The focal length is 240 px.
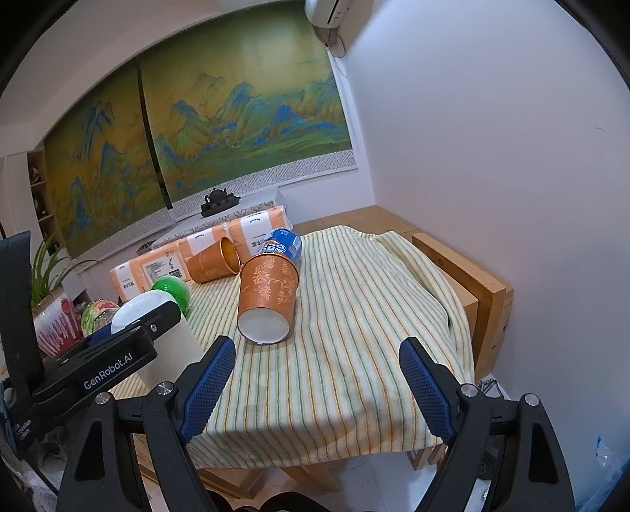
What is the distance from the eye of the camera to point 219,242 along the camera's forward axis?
41.3 cm

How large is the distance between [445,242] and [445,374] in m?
1.124

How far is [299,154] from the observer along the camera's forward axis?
1661 mm

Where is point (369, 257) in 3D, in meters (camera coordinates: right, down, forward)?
(0.081, -0.022, 0.358)

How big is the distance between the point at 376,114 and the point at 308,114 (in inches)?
21.38

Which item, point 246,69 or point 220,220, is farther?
point 246,69

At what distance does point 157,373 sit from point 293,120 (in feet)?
6.009

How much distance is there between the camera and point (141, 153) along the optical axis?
1.408 meters

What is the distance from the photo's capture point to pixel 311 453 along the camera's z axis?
0.571 ft

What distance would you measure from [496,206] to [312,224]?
1334 mm

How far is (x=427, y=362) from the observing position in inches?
3.25

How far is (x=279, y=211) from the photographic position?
45.1 centimetres

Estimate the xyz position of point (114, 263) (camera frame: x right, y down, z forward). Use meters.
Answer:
(-1.929, -0.086, 1.738)

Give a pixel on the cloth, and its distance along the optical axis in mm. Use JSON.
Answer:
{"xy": [354, 315], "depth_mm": 252}

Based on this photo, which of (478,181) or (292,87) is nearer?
(478,181)

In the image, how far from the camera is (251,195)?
5.216ft

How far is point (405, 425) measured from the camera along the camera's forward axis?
0.149 m
